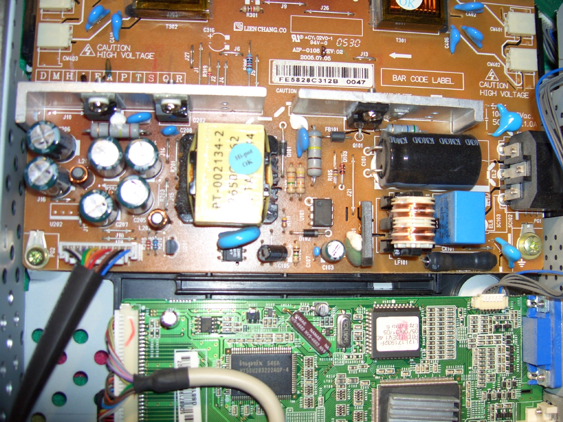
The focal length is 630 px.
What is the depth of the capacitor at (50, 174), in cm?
19.6
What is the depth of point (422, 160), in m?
0.197
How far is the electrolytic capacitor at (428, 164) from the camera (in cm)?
20.6
